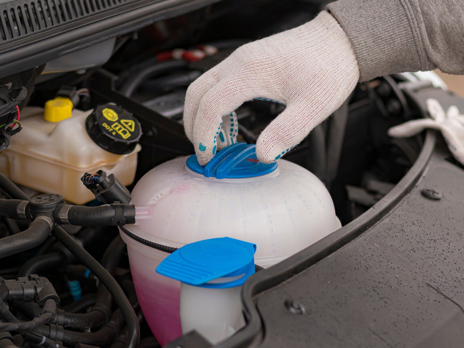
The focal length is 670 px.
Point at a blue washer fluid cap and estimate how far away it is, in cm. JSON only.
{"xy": [210, 263], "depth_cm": 47.6}
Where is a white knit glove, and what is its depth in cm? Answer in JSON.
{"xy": [276, 78], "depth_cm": 57.4}
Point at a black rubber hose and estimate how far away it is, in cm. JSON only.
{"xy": [112, 290], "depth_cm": 55.1}
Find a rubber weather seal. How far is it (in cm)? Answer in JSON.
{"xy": [310, 260], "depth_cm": 49.7}
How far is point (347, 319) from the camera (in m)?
0.461
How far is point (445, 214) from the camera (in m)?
0.611
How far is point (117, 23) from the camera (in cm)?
62.2
